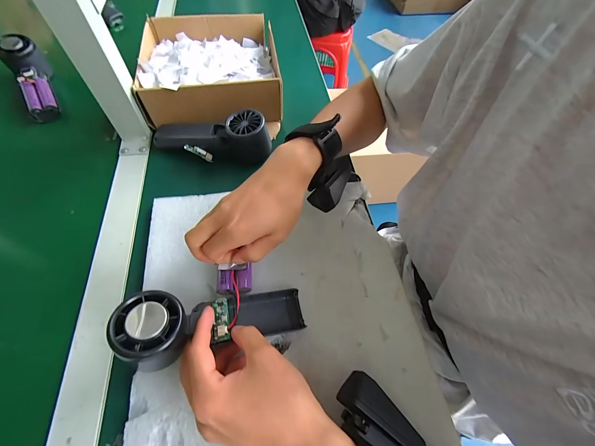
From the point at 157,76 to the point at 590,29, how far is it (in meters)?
0.443

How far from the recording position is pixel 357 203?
0.368m

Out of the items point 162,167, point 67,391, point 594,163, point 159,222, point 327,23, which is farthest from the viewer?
point 327,23

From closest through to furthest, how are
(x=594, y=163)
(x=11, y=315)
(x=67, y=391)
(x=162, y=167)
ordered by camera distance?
(x=594, y=163) → (x=67, y=391) → (x=162, y=167) → (x=11, y=315)

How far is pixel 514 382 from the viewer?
0.231 meters

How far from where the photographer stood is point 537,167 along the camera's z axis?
182 millimetres

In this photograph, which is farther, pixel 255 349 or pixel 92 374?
pixel 92 374

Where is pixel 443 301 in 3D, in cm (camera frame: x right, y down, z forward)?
(15.4, 8.3, 28.6)

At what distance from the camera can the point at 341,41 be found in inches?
49.64

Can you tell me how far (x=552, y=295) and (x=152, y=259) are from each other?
1.173 ft

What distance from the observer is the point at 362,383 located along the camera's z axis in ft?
0.727

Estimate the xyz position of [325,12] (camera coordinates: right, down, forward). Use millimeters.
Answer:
(115, -877, 1127)

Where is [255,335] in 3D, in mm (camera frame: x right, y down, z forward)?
(-35, 95, 228)

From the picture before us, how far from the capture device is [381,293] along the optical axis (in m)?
0.296

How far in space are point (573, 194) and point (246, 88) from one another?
0.370 meters

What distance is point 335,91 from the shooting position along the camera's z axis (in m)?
1.166

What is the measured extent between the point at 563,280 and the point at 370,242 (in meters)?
0.173

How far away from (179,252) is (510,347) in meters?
0.326

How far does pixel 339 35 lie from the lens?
1230 millimetres

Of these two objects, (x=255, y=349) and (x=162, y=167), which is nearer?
(x=255, y=349)

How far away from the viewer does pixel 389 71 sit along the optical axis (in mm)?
325

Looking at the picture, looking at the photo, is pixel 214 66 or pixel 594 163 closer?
pixel 594 163

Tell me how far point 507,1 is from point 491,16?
0.037ft
